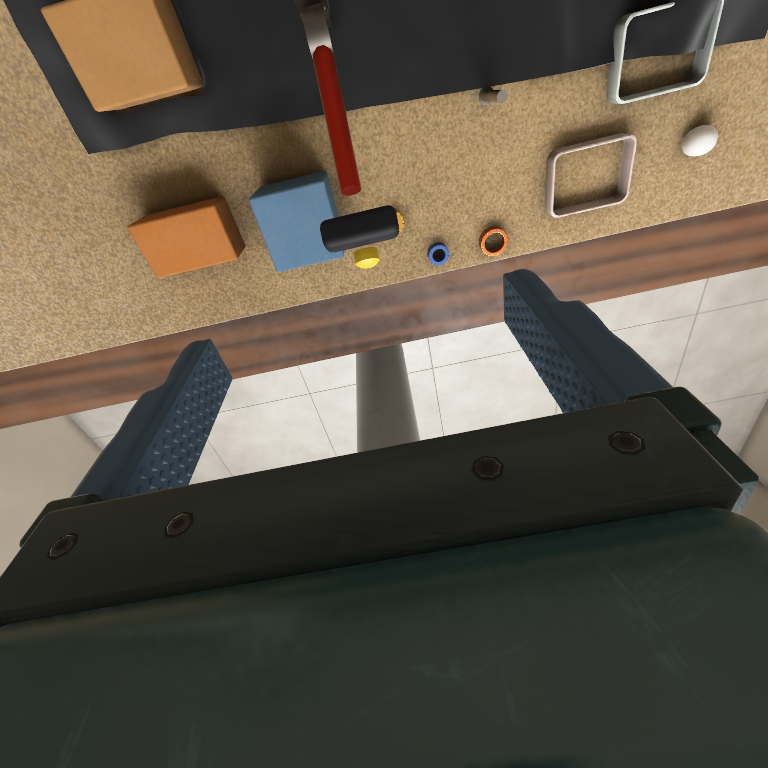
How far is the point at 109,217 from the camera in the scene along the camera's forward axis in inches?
17.77

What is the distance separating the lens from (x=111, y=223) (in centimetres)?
45.5

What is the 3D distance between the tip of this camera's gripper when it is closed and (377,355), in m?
0.693

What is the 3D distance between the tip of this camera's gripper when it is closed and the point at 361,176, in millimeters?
362

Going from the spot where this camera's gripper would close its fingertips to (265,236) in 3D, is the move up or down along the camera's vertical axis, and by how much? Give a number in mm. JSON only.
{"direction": "up", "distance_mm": 136}

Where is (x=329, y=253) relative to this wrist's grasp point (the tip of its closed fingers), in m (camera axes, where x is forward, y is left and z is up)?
(0.282, 0.051, 0.123)

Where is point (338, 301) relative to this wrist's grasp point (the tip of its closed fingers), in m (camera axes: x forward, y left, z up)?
(0.390, 0.053, 0.093)

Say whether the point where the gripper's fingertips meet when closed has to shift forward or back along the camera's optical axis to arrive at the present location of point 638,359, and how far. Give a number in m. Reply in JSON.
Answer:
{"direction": "back", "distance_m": 0.061}

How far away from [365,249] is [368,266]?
1.5 centimetres

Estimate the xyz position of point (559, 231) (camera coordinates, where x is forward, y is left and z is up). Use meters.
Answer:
(0.494, -0.222, 0.193)

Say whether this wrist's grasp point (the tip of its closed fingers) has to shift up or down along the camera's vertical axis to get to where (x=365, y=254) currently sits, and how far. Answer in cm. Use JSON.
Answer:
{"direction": "up", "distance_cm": 8.1}

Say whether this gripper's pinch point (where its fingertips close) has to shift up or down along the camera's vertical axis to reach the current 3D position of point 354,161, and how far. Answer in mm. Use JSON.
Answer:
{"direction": "up", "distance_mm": 143}

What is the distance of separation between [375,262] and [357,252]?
16 mm

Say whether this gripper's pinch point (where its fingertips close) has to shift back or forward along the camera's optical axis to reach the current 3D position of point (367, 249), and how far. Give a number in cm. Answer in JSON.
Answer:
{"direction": "forward", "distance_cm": 15.6}

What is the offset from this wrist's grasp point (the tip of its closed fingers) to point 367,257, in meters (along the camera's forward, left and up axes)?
(0.157, 0.003, 0.078)

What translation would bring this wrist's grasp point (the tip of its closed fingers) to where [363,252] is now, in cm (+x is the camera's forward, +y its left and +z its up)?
(15.7, 0.6, 8.2)

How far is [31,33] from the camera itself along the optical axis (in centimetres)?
35.1

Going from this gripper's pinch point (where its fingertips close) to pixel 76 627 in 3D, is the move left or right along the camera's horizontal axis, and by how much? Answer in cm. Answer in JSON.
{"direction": "left", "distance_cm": 3.2}

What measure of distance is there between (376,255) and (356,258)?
0.016 m

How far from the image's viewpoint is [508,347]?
4.908 ft
